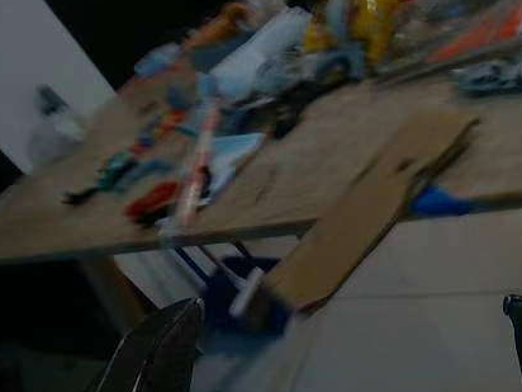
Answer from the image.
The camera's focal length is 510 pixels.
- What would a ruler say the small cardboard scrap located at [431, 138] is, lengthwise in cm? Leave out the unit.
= 15.4
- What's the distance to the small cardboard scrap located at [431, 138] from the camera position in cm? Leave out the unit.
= 29.7
